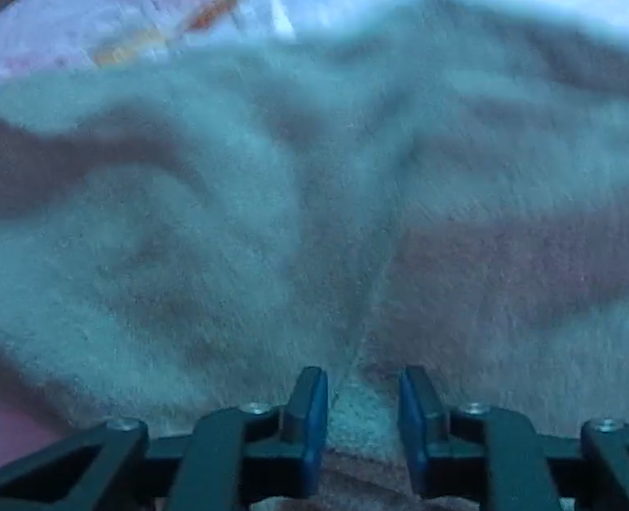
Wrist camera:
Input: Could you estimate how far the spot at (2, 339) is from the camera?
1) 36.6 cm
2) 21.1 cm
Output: 2
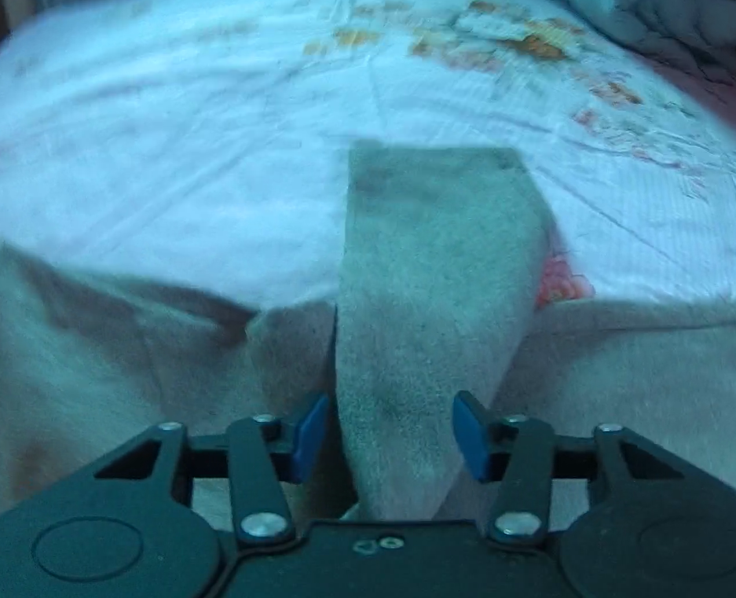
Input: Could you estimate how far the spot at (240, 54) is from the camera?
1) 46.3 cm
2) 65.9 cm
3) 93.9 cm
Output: 1
